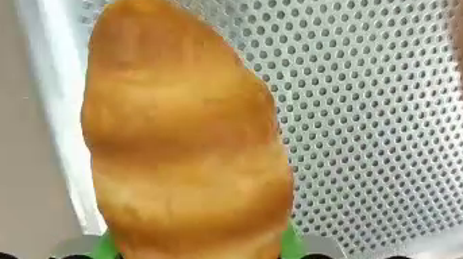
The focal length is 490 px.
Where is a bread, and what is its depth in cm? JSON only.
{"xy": [193, 185], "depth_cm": 9.7}
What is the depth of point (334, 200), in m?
0.303
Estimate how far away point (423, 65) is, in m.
0.276
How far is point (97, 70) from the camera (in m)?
0.102
